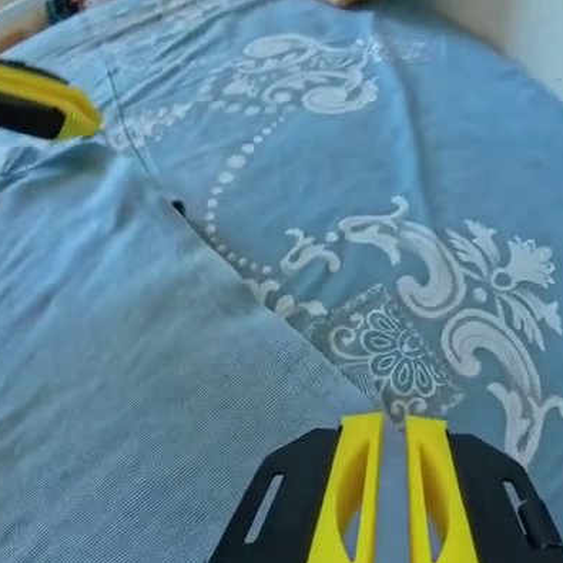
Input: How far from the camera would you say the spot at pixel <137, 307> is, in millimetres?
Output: 354 mm
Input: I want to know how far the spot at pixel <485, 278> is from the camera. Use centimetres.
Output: 37.7 cm
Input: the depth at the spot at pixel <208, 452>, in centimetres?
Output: 27.7 cm
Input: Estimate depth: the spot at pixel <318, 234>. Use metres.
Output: 0.412 m
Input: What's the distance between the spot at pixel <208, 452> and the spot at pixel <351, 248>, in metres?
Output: 0.232 m
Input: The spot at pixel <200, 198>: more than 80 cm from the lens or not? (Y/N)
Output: N
